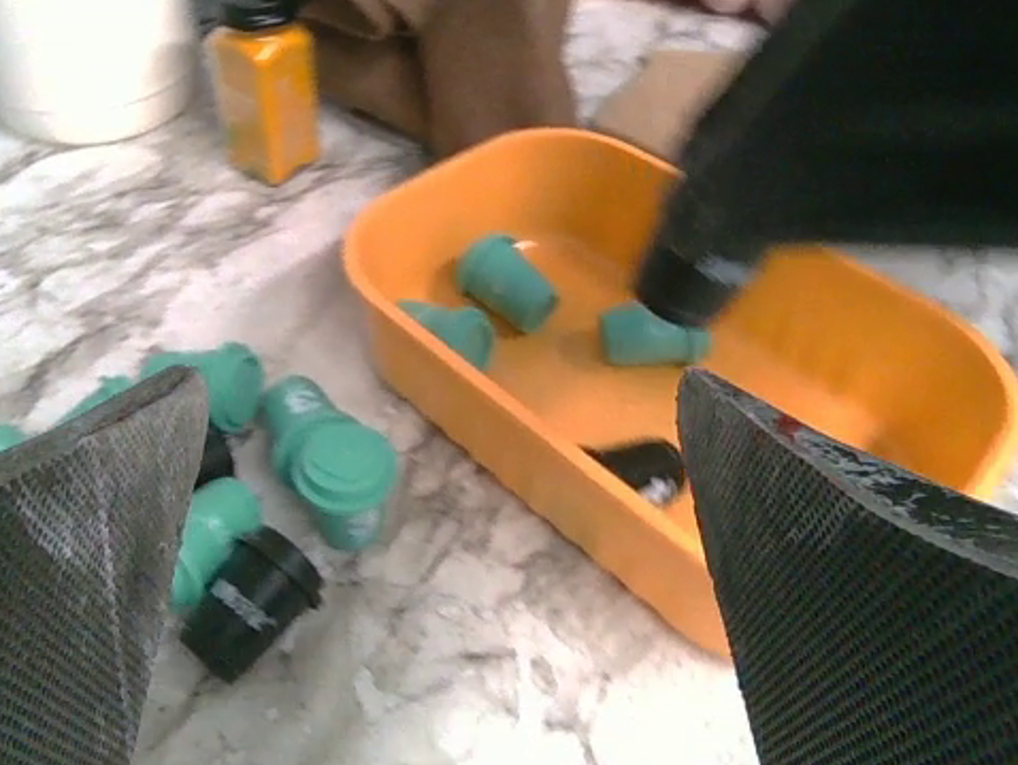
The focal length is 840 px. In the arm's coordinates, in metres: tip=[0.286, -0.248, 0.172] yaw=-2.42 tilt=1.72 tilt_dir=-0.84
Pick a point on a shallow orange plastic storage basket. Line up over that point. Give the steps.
Shallow orange plastic storage basket: pixel (833, 344)
Spot straight below the gripper: (403, 741)
Error right in the image ≈ 0.180 m
Error up in the image ≈ 0.152 m
Image right, in the arm's axes = (cos(yaw), sin(yaw)) = (cos(-2.42), sin(-2.42)) = (-0.751, -0.661)
Image up, in the arm's axes = (-sin(yaw), cos(yaw)) = (0.661, -0.751)
Move = error right * image right + error up * image up = 0.180 * (-0.751, -0.661) + 0.152 * (0.661, -0.751) = (-0.035, -0.233) m
Target = tip + move = (0.286, -0.248) + (-0.035, -0.233) = (0.251, -0.481) m
Distance to move = sqrt((-0.035)^2 + (-0.233)^2) = 0.236 m
Already lined up (within 0.02 m)? 0.236 >= 0.02, so no
